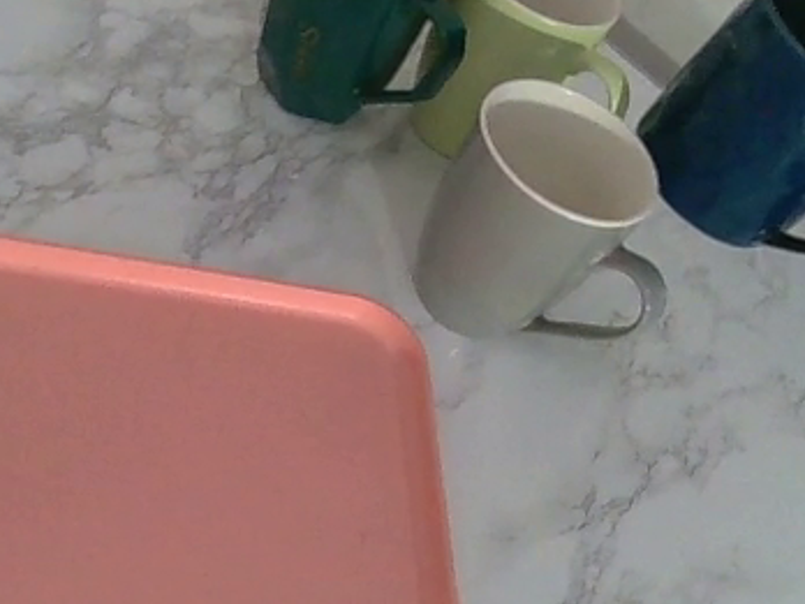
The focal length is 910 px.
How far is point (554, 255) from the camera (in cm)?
36.8
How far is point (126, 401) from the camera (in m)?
0.362
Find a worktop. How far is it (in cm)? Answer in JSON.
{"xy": [759, 494], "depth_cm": 43.8}
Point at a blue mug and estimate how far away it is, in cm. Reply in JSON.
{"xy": [748, 100], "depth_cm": 36.5}
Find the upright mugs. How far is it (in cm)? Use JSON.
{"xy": [540, 204], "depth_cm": 34.7}
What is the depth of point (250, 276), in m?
0.401
